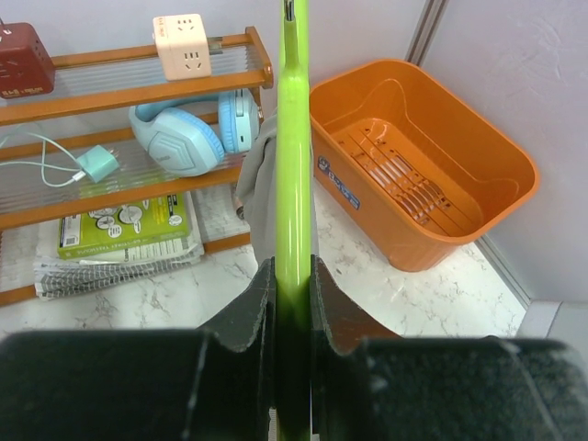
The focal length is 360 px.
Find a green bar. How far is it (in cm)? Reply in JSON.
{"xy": [292, 153], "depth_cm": 12.2}
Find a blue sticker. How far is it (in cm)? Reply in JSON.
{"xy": [323, 164], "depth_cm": 66.5}
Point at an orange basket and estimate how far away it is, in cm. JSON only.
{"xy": [419, 169], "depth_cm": 76.6}
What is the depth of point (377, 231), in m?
0.633
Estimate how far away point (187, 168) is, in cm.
49.2
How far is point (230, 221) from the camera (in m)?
0.682
